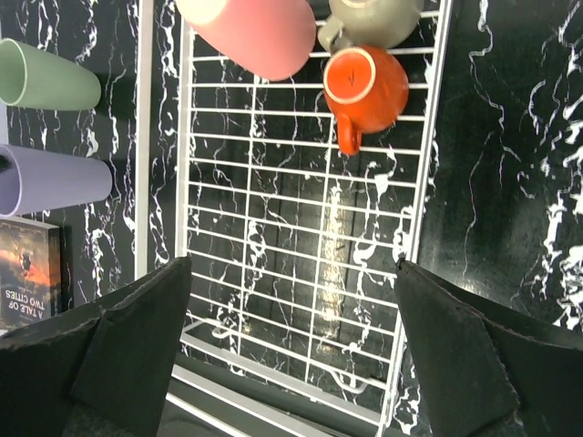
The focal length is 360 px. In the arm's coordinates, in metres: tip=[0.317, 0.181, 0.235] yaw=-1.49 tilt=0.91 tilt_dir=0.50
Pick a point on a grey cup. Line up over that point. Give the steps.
Grey cup: pixel (377, 23)
Spot straight below the gripper: (400, 228)
Offset right in the picture ≈ 0.002 m
Offset up in the picture ≈ 0.153 m
Picture right, in the arm's axes = (cos(yaw), sin(yaw)) = (cos(-1.49), sin(-1.49)) = (0.081, -0.997)
Picture up, in the arm's axes = (-sin(yaw), cos(yaw)) = (0.997, 0.081)
Move = offset right * picture right + offset up * picture up = 0.002 * (0.081, -0.997) + 0.153 * (0.997, 0.081) = (0.153, 0.010) m
Goal = tip + move = (0.317, 0.181) + (0.153, 0.010) = (0.470, 0.191) m
Distance to move = sqrt(0.153^2 + 0.010^2) = 0.153 m
Lined up to begin with (within 0.02 m)? 0.153 >= 0.02, so no
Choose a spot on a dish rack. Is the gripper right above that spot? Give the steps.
Dish rack: pixel (235, 122)
Spot straight below the gripper: (400, 228)
Offset right in the picture ≈ -0.188 m
Offset up in the picture ≈ 0.119 m
Picture right, in the arm's axes = (cos(yaw), sin(yaw)) = (cos(-1.49), sin(-1.49)) = (0.081, -0.997)
Picture up, in the arm's axes = (-sin(yaw), cos(yaw)) = (0.997, 0.081)
Move = offset right * picture right + offset up * picture up = -0.188 * (0.081, -0.997) + 0.119 * (0.997, 0.081) = (0.103, 0.197) m
Goal = tip + move = (0.317, 0.181) + (0.103, 0.197) = (0.420, 0.378) m
Distance to move = sqrt(0.103^2 + 0.197^2) = 0.222 m
Lined up (within 0.02 m)? 0.222 >= 0.02, so no
